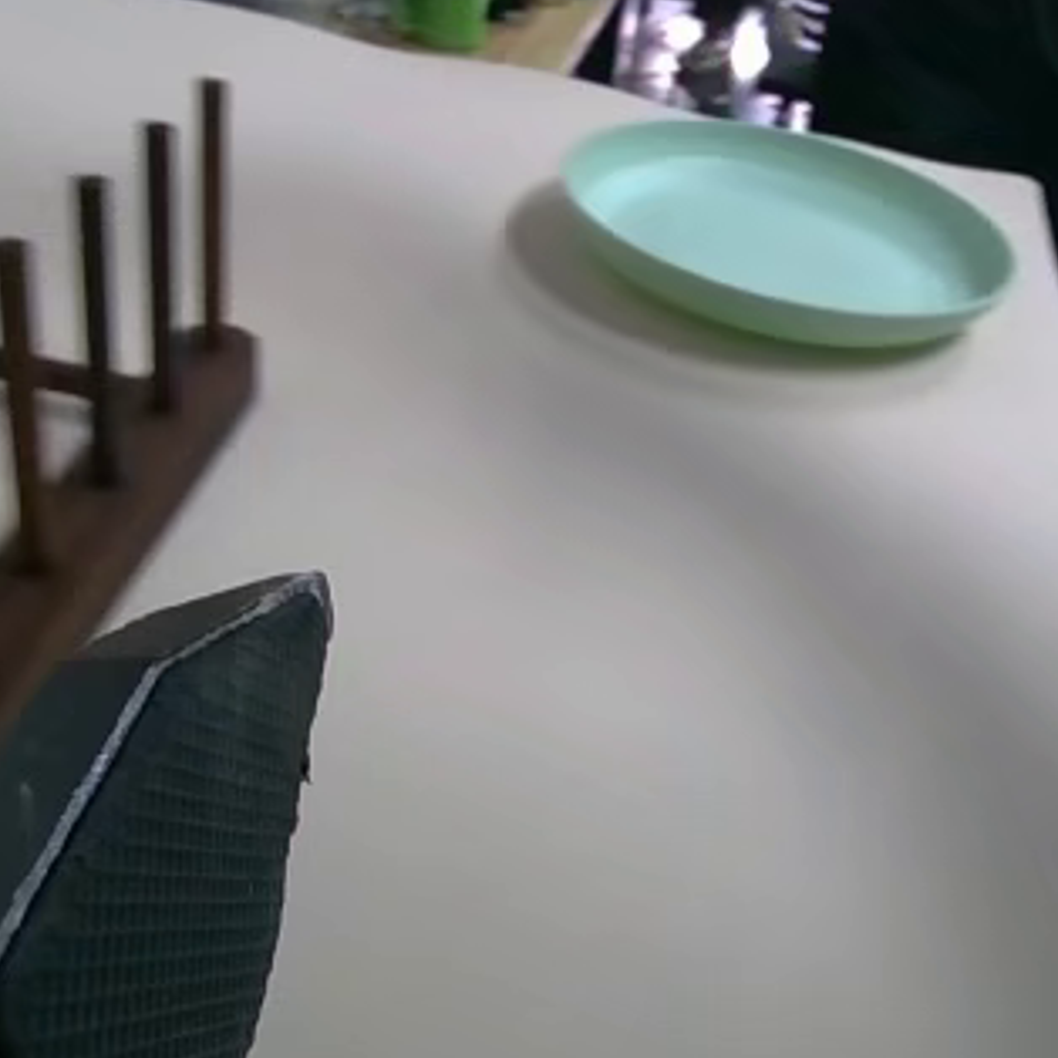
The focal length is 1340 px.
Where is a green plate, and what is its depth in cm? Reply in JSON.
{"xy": [790, 230], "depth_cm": 59.9}
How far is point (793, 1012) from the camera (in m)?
0.256
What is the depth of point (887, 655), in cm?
35.6
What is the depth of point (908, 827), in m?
0.304
